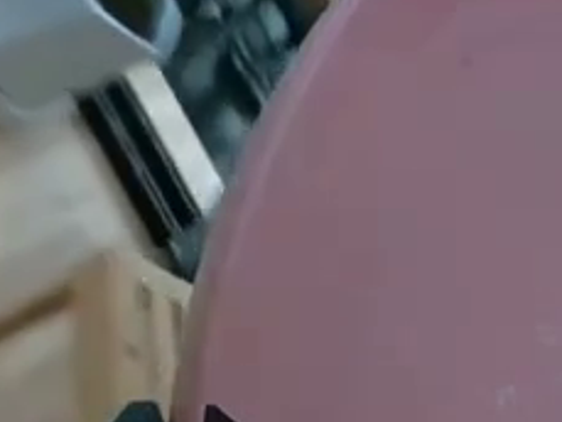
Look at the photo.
[request] How far away does the point at 74,143 sit from the point where this was shot (metres)? Tell me briefly.
[reply] Approximately 0.707 m.
[request] What's the camera's distance to the point at 361,398 (metres)? Tell me briefly.
[reply] Roughly 0.128 m from the viewpoint.
[request] Let me check the distance from the point at 62,295 to the point at 67,47. Report lengths in metres. Tell me briefly.
[reply] It's about 0.233 m.
[request] How far are the point at 67,403 and the point at 361,398 from each other (metres)? Tell me briefly.
[reply] Around 0.467 m.
[request] how far away is the point at 67,403 from the camera in this shot
Report lengths in metres. Tell me briefly.
[reply] The point at 67,403 sits about 0.550 m away.
[request] Say the depth of the point at 67,47. Report lengths in metres. Tell me briefly.
[reply] It's 0.567 m away.
[request] At what distance from the camera does the point at 62,295 appear (metres)? Tell me briefly.
[reply] 0.403 m, roughly.
